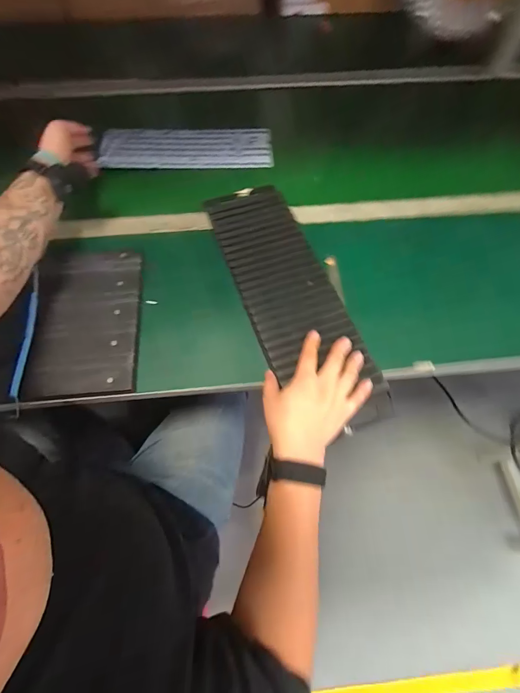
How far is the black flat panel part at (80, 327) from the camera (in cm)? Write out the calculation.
Endpoints: (80, 252), (80, 398)
Real span ≈ 22.1 cm
Span in pixels = 398 - 252 = 146 px
Focal length ≈ 350 px
Depth = focal length × real span / span in pixels = 350 × 22.1 / 146 = 53.0 cm
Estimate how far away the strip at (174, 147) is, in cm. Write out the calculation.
Endpoints: (98, 149), (272, 149)
Real span ≈ 36.4 cm
Span in pixels = 272 - 98 = 174 px
Depth = focal length × real span / span in pixels = 350 × 36.4 / 174 = 73.2 cm
